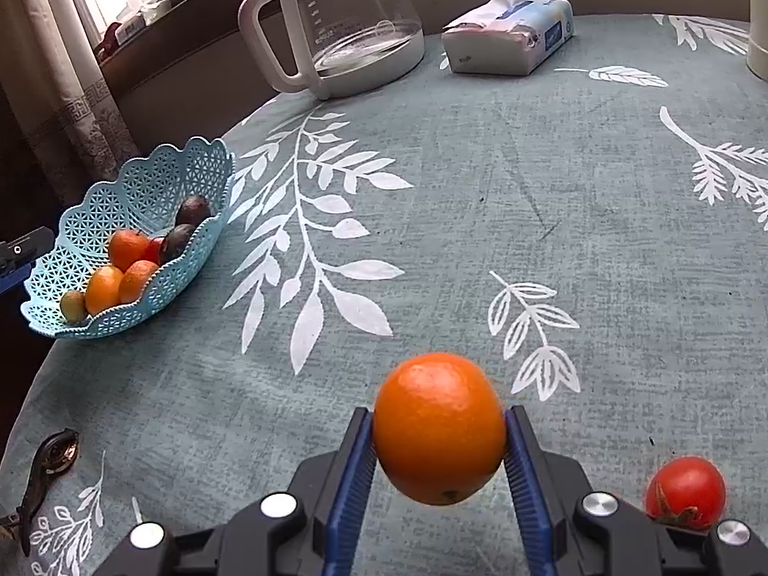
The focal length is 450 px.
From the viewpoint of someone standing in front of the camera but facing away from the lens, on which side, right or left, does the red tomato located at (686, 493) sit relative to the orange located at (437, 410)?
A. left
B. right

B.

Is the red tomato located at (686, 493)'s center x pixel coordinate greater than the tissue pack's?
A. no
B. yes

B.

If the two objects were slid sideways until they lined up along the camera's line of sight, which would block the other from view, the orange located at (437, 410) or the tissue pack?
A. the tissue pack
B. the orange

B.

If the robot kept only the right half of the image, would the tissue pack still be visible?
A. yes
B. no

A.

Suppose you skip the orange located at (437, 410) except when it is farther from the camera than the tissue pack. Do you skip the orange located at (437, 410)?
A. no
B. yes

B.

